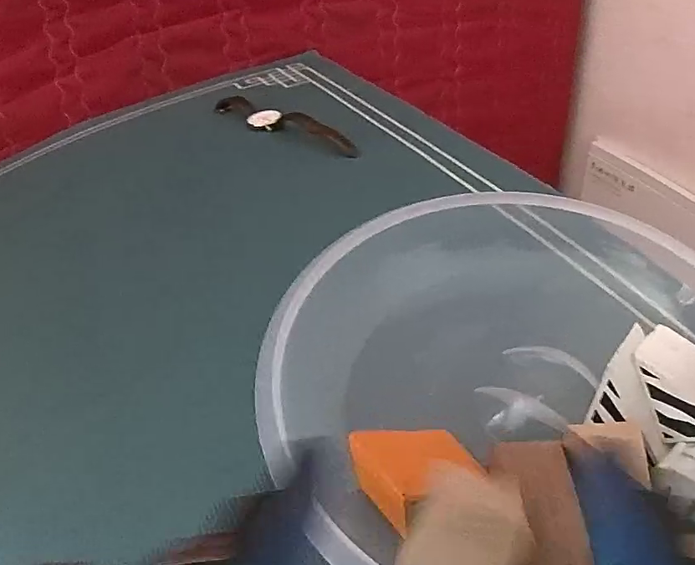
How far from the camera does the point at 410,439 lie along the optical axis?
0.167 metres

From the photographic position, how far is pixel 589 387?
0.208 metres

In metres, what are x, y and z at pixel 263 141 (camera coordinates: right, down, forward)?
(-0.072, -0.115, 0.412)

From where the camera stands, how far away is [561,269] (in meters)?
0.264

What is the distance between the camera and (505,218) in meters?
0.266

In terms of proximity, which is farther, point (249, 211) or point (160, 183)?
point (160, 183)

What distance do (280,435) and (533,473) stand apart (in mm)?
90

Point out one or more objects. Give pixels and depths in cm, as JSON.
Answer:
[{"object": "wristwatch", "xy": [284, 121], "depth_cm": 42.0}, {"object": "teal table", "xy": [40, 327], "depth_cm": 27.4}]

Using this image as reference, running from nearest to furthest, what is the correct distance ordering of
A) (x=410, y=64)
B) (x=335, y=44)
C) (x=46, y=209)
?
1. (x=46, y=209)
2. (x=335, y=44)
3. (x=410, y=64)

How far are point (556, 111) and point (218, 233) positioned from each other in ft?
2.439

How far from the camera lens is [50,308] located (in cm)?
28.5

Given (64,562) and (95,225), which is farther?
(95,225)

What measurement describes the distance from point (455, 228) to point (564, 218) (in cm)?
6.1

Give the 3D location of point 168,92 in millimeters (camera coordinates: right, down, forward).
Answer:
(-214, -215, 541)

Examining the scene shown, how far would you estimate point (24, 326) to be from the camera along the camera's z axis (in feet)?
0.906

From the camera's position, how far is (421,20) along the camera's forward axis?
632mm

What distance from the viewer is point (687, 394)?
0.505ft

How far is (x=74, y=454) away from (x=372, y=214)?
0.221 m
